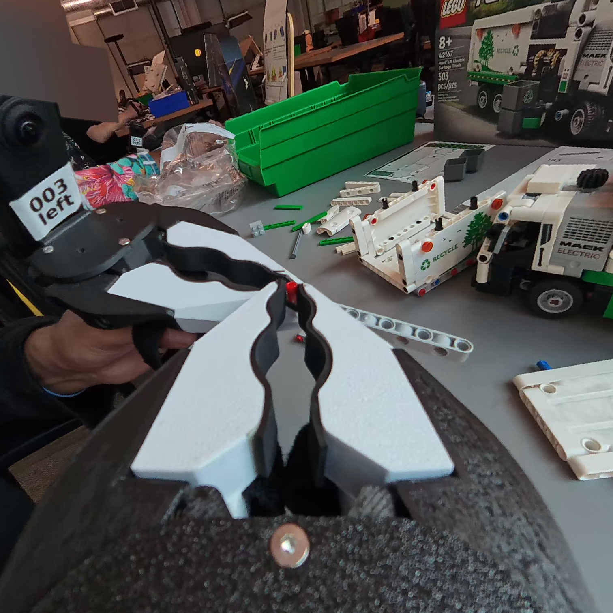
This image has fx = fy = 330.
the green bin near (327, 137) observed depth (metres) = 0.511
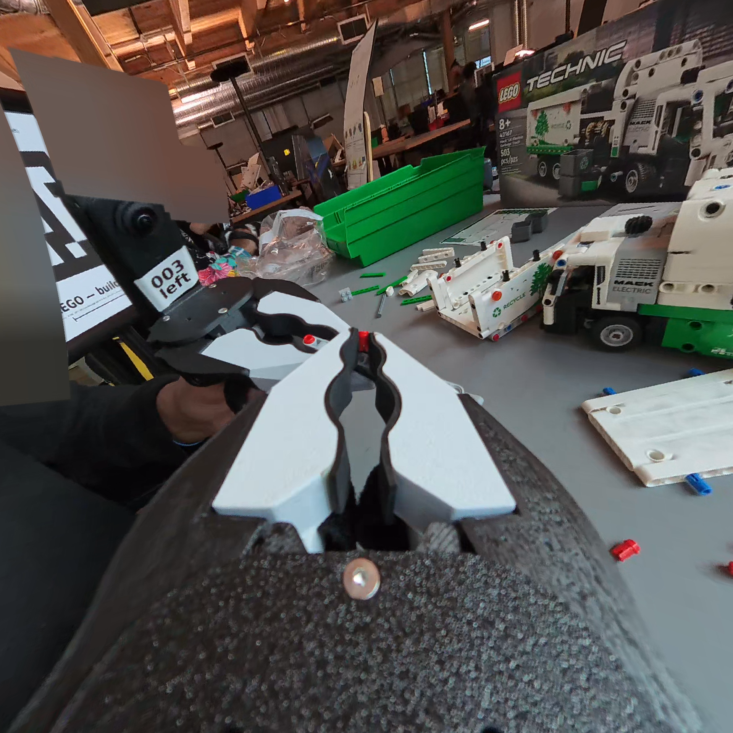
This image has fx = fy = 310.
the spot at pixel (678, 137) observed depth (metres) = 0.339
